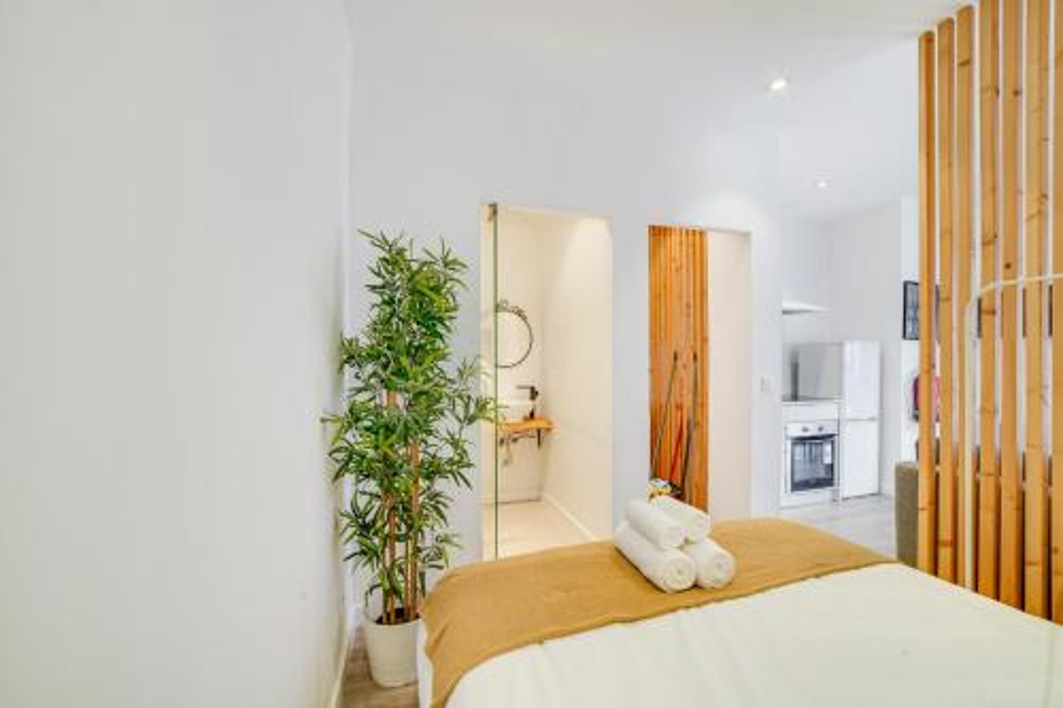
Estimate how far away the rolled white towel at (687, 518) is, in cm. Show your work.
Edge pixels: (662, 495), (702, 539)
Actual size ≈ 19.9 cm
Size in pixels = √((702 - 662)² + (539 - 495)²) = 59 px
Focal length ≈ 470 px
Depth = focal length × actual size / size in pixels = 470 × 19.9 / 59 = 158.5 cm
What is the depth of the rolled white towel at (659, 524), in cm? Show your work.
Edge pixels: (627, 506), (683, 544)
Actual size ≈ 21.9 cm
Size in pixels = √((683 - 627)² + (544 - 506)²) = 68 px
Depth = focal length × actual size / size in pixels = 470 × 21.9 / 68 = 151.4 cm
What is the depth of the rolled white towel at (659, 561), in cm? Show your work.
Edge pixels: (613, 539), (696, 582)
Actual size ≈ 28.3 cm
Size in pixels = √((696 - 613)² + (582 - 539)²) = 93 px
Depth = focal length × actual size / size in pixels = 470 × 28.3 / 93 = 143.0 cm
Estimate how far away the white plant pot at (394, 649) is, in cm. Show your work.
Edge pixels: (390, 623), (390, 688)
Actual size ≈ 25.8 cm
Size in pixels = 688 - 623 = 65 px
Depth = focal length × actual size / size in pixels = 470 × 25.8 / 65 = 186.6 cm
